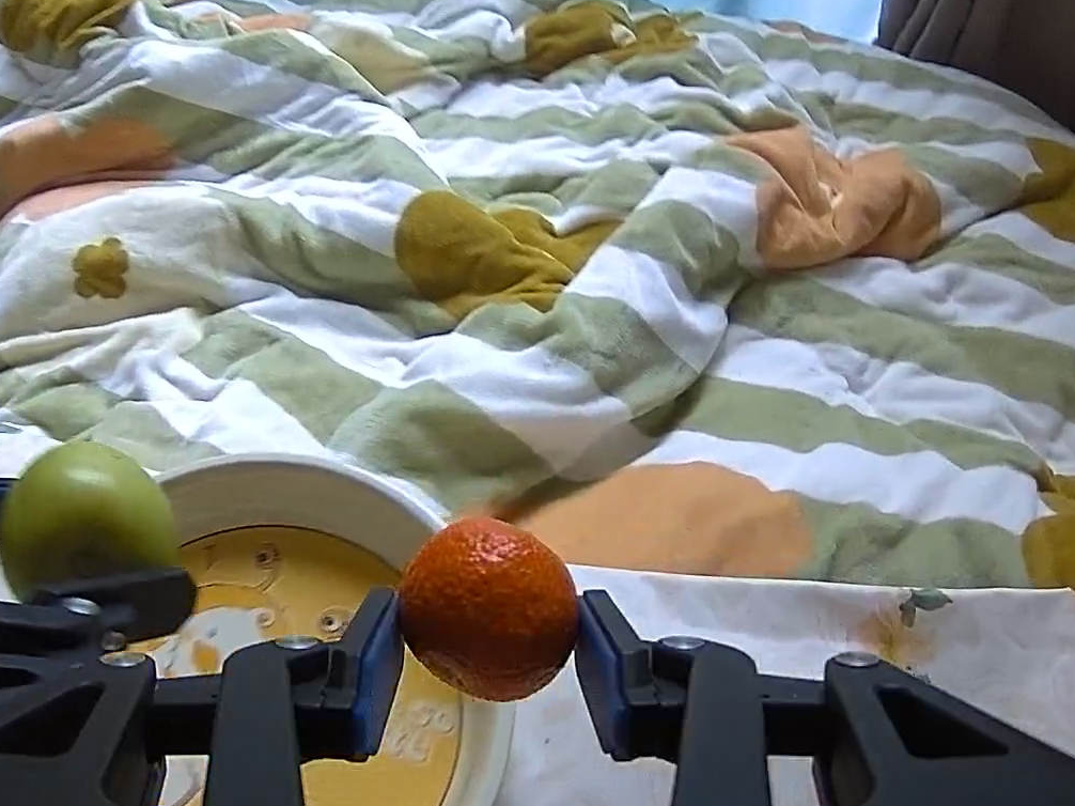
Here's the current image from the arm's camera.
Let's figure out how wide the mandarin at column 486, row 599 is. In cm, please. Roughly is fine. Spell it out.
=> three centimetres
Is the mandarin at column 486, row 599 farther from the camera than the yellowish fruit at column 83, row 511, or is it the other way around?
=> the yellowish fruit
